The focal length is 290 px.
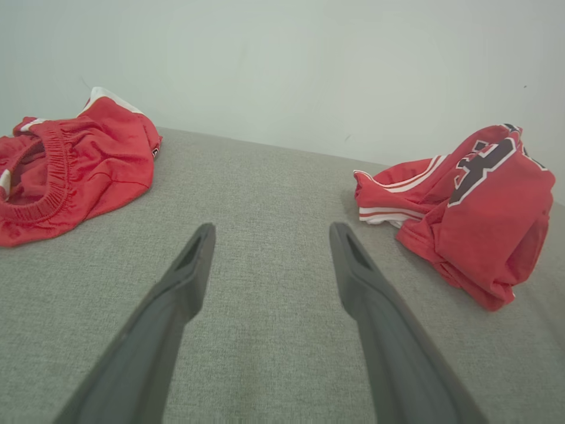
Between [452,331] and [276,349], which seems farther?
[452,331]

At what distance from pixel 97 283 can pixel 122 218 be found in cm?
7.1

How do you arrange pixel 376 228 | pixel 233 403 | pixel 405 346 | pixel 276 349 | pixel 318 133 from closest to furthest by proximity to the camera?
1. pixel 405 346
2. pixel 233 403
3. pixel 276 349
4. pixel 376 228
5. pixel 318 133

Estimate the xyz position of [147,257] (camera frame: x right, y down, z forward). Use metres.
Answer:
(-0.109, 0.037, 0.227)

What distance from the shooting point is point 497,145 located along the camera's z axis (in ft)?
0.877

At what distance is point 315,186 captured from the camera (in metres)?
0.377

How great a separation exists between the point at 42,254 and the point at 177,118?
0.502 m

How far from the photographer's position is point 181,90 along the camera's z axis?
0.618m

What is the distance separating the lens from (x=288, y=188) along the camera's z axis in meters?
0.356

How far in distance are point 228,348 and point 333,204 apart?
0.695 ft

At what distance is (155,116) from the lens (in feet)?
2.090

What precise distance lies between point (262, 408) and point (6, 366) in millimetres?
155

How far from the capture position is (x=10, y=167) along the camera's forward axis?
0.783ft

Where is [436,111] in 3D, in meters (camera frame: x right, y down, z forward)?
(0.365, -0.238, 0.692)

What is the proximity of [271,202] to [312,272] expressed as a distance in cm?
10.2

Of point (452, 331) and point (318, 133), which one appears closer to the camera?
point (452, 331)

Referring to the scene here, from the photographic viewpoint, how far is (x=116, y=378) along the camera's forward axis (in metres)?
0.054

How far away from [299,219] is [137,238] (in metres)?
0.158

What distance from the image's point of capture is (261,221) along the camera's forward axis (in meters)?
0.289

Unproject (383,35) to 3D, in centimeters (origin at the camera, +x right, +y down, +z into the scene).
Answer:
(20.9, -36.5, 60.2)

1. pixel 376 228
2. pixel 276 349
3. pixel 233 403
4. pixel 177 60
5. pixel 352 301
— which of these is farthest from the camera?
pixel 177 60

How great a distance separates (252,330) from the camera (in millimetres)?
201

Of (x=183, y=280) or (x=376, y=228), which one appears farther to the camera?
(x=376, y=228)
